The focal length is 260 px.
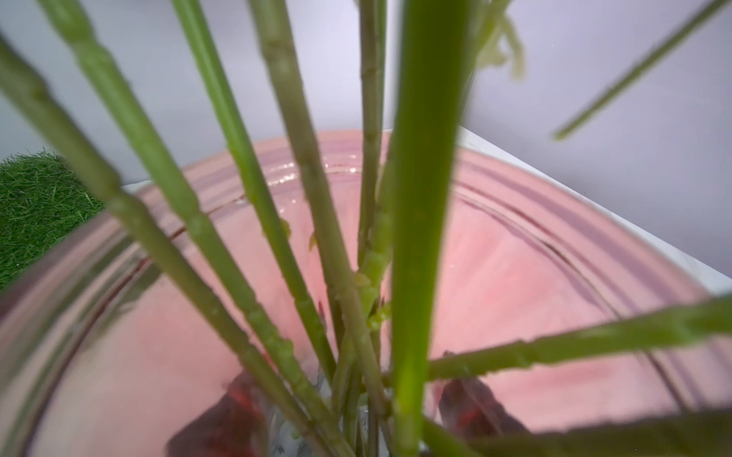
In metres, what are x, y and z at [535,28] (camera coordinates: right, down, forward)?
(0.364, -0.387, 0.537)

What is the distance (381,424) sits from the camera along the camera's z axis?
0.215 feet

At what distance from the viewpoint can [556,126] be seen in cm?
56.1

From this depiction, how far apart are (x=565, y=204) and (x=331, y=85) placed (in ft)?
1.557

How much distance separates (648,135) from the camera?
1.453 ft

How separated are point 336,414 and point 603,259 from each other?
10.1 centimetres

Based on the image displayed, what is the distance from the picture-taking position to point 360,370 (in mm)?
84

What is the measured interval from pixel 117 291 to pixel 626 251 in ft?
0.540

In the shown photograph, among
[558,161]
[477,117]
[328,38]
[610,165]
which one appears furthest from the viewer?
[477,117]

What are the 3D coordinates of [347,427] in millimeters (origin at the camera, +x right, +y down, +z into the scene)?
(-4, 45, 61)

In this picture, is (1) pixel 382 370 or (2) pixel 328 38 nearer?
(1) pixel 382 370

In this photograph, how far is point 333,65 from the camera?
467 mm

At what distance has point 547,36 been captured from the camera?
531 mm

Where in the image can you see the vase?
(535, 276)

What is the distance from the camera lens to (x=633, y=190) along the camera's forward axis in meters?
0.475

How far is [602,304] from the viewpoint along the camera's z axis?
8.8 centimetres

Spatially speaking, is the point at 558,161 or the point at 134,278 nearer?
the point at 134,278

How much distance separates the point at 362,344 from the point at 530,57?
71.7 cm
